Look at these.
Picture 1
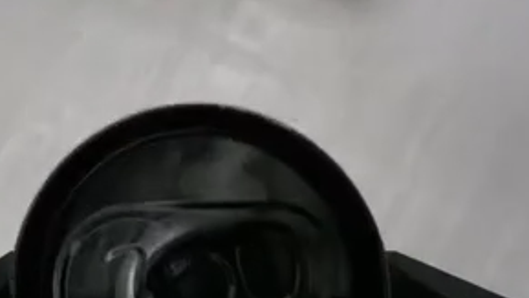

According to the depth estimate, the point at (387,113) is 10 inches from the camera.
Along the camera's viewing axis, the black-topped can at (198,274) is 4 inches out.
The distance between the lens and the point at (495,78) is 10 inches.
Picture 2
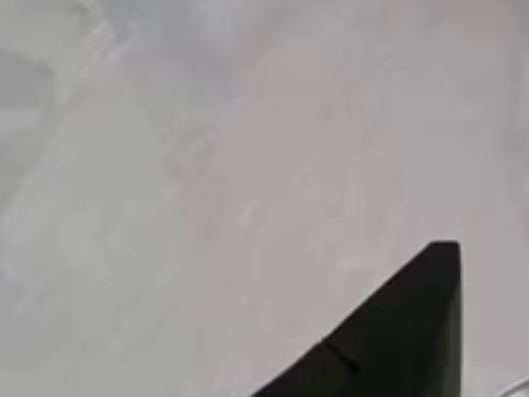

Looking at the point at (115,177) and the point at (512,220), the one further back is the point at (115,177).
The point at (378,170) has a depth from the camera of 15 inches.
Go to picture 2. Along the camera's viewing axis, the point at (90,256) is 15 inches out.
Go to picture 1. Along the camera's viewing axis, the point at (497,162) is 10 inches out.
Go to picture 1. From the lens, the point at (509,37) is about 11 inches away.
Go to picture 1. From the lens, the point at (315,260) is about 4 inches away.
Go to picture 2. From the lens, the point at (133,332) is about 14 inches away.
